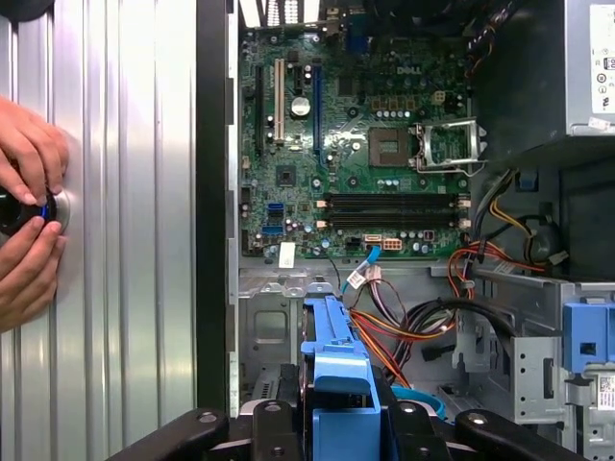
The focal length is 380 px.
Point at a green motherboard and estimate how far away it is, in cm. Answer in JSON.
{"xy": [333, 105], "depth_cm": 40.7}
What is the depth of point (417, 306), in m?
0.380
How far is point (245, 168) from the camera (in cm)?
40.1
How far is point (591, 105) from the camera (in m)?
0.268
